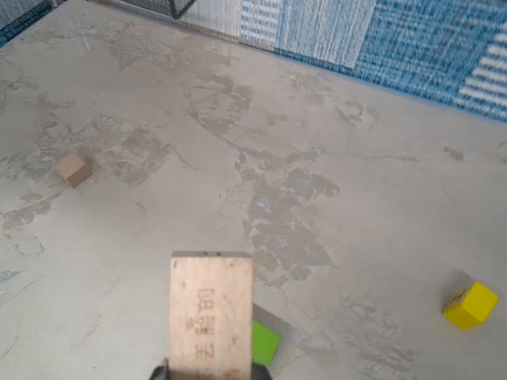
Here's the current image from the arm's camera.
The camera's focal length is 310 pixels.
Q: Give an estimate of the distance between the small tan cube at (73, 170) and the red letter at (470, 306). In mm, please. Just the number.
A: 421
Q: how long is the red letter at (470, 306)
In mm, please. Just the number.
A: 40
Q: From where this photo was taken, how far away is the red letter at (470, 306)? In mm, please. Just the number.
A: 257
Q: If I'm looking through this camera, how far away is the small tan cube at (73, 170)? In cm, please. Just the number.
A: 37.7
